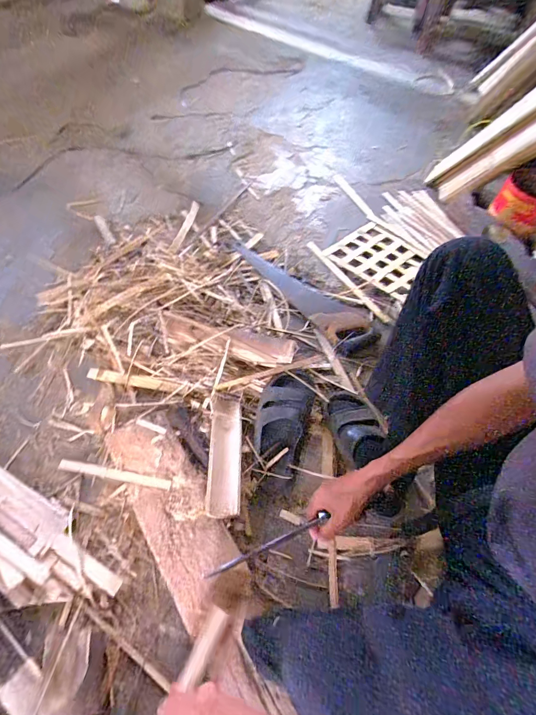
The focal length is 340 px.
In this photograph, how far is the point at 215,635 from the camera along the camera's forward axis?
0.502m

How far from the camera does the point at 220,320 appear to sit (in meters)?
0.835

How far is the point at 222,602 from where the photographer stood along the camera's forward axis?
53.2 centimetres

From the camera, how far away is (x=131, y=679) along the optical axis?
513 mm

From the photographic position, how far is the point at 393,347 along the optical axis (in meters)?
0.794

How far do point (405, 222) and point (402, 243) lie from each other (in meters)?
0.102

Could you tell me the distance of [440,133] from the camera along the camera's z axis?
1.284 metres

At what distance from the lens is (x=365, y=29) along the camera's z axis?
1631mm

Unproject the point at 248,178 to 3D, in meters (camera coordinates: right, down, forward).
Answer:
(-0.066, -0.607, 1.167)

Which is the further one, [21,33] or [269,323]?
[21,33]

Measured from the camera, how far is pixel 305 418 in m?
0.712

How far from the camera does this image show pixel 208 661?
482mm

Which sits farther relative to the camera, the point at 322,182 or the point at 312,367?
the point at 322,182

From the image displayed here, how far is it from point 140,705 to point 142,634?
82 mm

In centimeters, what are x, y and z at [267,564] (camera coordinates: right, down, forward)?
(-0.1, 36.0, 59.8)

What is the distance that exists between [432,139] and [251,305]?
1020mm

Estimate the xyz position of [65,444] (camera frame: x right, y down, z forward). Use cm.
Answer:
(-40.4, 17.3, 68.6)

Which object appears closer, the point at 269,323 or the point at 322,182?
the point at 269,323

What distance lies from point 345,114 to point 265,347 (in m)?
1.169

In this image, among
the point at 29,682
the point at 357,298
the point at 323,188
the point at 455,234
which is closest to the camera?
the point at 29,682

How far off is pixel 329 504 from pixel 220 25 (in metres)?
2.325

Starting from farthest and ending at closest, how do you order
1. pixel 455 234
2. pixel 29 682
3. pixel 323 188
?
pixel 323 188
pixel 455 234
pixel 29 682

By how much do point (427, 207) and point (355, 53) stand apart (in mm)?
1031
